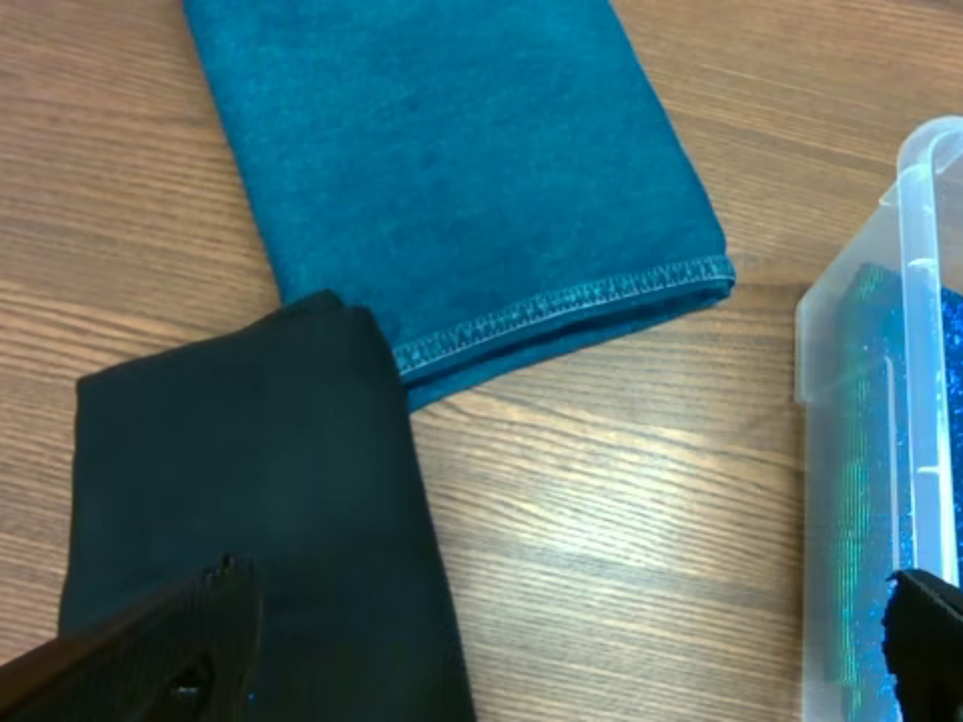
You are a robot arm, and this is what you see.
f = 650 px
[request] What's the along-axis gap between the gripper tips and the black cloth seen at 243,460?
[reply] 14.6 cm more.
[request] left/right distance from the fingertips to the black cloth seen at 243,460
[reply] Close to 13.1 cm to the left.
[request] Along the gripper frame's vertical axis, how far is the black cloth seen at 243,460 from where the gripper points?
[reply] It's 7.8 cm down in the gripper's frame.
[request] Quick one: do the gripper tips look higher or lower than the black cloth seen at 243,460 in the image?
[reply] In the image, the gripper tips appear lower than the black cloth seen at 243,460.
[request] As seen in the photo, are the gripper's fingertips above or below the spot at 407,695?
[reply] The gripper's fingertips appear above the spot at 407,695 in the photo.
